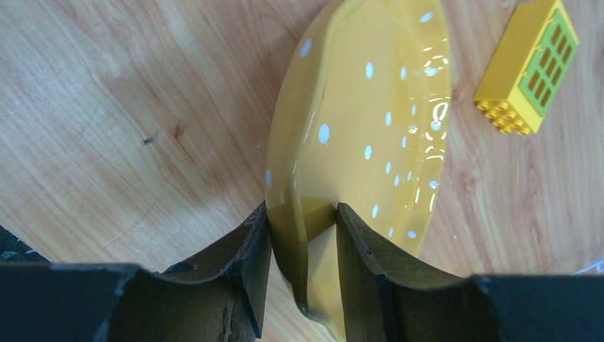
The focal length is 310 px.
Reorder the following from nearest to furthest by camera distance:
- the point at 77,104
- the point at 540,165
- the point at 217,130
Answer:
the point at 77,104, the point at 217,130, the point at 540,165

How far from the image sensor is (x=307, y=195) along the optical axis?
13.8 centimetres

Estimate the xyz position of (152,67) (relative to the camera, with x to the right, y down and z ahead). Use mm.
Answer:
(-78, -53, 153)

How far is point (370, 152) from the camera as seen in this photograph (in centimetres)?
18.8

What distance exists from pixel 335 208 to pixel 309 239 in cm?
2.8

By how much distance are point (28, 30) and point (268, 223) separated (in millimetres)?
130

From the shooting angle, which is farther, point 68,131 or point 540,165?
point 540,165

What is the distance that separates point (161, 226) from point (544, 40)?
323mm

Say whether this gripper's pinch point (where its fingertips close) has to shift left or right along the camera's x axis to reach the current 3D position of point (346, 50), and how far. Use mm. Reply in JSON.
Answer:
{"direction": "right", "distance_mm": 21}

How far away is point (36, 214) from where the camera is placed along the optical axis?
0.143 meters

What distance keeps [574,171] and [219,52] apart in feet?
1.584

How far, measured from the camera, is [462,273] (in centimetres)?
33.2

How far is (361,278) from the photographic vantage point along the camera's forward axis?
8.2 centimetres

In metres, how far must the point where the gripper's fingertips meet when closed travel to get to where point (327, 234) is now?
0.017

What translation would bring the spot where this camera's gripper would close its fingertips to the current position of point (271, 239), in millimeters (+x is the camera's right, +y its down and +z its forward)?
(-13, 9, -25)

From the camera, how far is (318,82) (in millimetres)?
119

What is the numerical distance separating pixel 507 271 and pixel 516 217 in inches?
2.85

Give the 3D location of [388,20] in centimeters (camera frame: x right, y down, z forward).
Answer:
(4.8, -9.0, 18.0)

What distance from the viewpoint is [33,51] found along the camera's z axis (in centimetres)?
13.1

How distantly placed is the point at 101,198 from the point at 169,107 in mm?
57

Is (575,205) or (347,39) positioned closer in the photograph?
(347,39)

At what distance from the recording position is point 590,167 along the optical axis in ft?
1.431

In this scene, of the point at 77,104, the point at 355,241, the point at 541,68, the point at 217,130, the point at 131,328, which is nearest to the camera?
the point at 131,328

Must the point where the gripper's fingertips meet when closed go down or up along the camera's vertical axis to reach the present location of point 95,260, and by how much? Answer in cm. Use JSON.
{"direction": "down", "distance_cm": 2.8}

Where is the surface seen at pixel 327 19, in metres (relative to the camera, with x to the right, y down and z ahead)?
(0.008, -0.066, 0.130)

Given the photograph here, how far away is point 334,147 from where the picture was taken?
0.521 feet

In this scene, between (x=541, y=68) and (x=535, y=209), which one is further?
(x=535, y=209)
